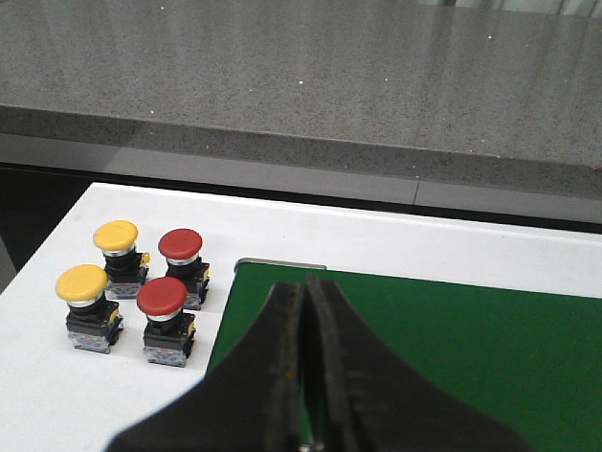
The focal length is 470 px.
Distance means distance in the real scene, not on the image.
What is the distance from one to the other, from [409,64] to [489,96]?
0.461 ft

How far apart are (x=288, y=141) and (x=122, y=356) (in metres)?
0.280

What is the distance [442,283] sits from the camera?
0.399 m

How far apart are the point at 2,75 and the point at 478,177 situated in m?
0.626

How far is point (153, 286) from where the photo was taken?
377 mm

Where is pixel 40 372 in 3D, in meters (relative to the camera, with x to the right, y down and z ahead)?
(-0.216, 0.121, 0.399)

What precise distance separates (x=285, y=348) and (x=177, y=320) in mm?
318

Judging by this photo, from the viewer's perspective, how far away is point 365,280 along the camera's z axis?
399mm

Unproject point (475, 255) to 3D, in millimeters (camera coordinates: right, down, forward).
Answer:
(195, 33, 531)

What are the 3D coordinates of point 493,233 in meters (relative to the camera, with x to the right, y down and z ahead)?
(0.229, 0.008, 0.561)

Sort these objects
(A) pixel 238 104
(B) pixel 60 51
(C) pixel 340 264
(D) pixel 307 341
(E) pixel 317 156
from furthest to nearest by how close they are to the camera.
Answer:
(B) pixel 60 51
(A) pixel 238 104
(E) pixel 317 156
(C) pixel 340 264
(D) pixel 307 341

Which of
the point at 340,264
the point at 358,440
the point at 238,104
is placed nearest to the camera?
the point at 358,440

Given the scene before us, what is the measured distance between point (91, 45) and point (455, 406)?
803mm

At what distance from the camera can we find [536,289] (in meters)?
0.495

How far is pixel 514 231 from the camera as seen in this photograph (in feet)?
1.856

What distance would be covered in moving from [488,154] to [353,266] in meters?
0.193

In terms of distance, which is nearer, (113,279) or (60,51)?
(113,279)

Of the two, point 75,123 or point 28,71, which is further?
point 28,71

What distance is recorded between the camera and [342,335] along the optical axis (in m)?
0.092

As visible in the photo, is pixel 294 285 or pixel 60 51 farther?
pixel 60 51

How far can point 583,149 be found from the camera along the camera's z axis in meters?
0.532

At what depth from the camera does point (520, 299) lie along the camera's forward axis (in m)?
0.389

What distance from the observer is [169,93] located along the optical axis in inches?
23.76
